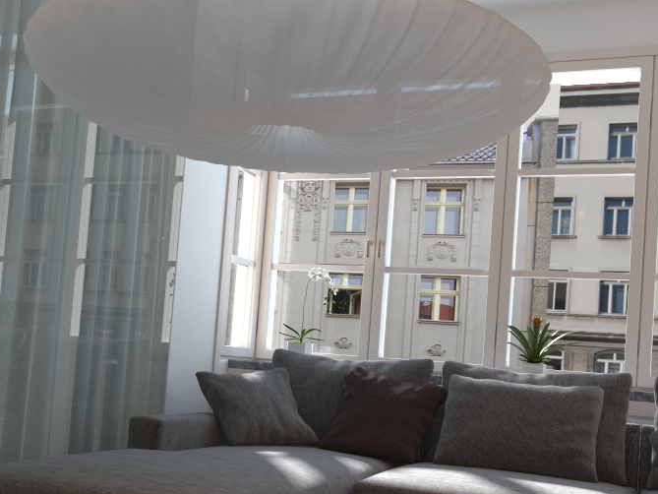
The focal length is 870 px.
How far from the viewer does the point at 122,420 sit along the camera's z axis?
379 cm

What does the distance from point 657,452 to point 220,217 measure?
241 centimetres

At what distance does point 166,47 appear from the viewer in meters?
2.00

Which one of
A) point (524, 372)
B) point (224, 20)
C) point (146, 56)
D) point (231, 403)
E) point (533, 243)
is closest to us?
point (224, 20)

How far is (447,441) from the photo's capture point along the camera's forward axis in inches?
145

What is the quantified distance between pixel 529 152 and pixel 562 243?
6.57 m

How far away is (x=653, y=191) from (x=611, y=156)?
187 feet

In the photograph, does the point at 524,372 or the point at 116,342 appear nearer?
the point at 116,342

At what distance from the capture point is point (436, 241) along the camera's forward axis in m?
62.8

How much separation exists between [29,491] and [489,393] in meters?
2.03

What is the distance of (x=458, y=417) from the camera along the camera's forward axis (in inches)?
147

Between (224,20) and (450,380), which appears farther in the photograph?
(450,380)

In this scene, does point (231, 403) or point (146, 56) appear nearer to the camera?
point (146, 56)

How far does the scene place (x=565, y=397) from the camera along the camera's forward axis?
3659 millimetres

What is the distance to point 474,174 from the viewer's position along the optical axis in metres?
4.74

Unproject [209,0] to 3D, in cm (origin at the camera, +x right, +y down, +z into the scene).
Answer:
(-25, -52, 187)

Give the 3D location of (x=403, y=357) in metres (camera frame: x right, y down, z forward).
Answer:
(5.36, 7.96, 62.39)

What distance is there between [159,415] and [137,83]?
5.78 feet

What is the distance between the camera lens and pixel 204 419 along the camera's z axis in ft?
12.3

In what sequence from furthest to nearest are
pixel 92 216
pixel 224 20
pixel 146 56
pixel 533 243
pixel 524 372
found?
pixel 533 243, pixel 524 372, pixel 92 216, pixel 146 56, pixel 224 20

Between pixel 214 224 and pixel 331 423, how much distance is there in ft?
4.12

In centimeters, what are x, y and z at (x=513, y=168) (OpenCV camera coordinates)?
(96, -40, 466)

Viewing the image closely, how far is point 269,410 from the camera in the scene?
3.88 metres
